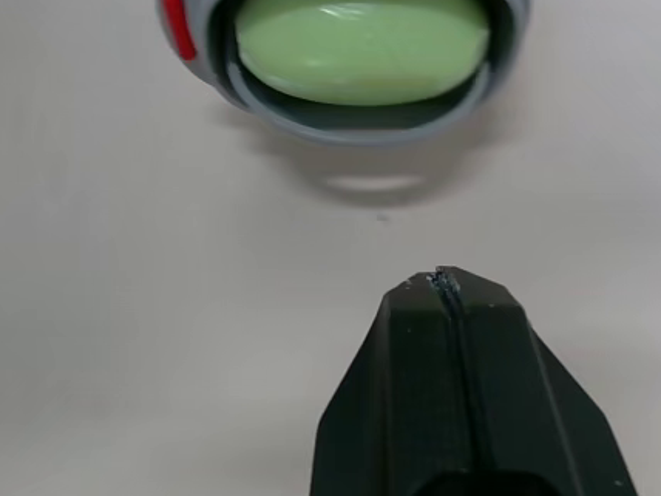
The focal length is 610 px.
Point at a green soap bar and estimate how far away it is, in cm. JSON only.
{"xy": [331, 45], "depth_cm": 10.3}
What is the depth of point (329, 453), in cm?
6.5
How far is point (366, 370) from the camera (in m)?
0.076
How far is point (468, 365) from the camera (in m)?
0.065
